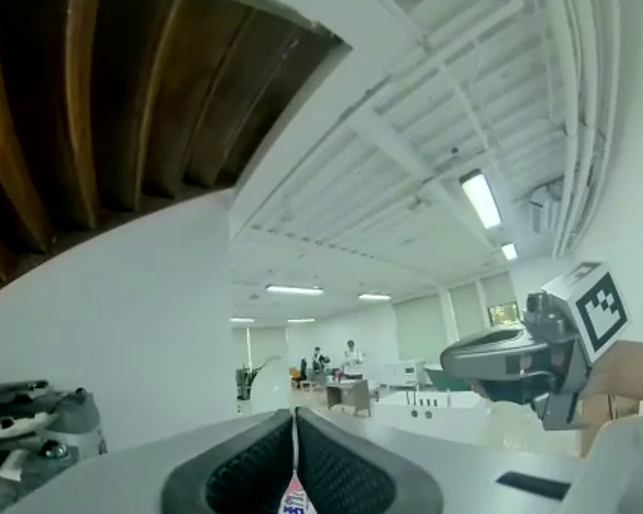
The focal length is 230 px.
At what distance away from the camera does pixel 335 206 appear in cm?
243.6

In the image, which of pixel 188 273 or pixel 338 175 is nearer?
pixel 188 273

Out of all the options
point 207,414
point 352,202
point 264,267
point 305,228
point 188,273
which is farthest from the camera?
point 264,267

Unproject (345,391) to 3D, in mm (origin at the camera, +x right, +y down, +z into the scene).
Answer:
(547, 2716, 4175)

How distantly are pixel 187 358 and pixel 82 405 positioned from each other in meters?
0.66

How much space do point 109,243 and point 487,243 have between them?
4.50m

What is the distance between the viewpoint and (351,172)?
1999 millimetres

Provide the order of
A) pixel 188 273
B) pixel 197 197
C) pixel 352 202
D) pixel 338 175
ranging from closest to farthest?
pixel 188 273
pixel 197 197
pixel 338 175
pixel 352 202

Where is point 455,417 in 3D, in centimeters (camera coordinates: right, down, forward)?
(167.7, 182.0, 217.1)

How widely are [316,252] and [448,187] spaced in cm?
180.7

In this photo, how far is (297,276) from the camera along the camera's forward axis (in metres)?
4.18

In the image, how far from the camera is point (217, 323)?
1322mm

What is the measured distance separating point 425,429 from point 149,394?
310.2 cm

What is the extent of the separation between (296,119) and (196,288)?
1.16 meters

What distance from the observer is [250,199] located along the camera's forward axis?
1726 millimetres

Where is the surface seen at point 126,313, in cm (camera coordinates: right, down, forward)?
(-104.6, 27.2, 94.3)

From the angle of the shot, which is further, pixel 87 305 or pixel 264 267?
pixel 264 267

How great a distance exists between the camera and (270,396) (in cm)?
11.5

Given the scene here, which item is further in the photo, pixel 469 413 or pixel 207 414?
pixel 469 413

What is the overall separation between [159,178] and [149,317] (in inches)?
32.42

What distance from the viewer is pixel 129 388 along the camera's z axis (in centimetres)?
80.1

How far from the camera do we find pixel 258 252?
3046mm

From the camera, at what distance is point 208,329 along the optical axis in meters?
1.26
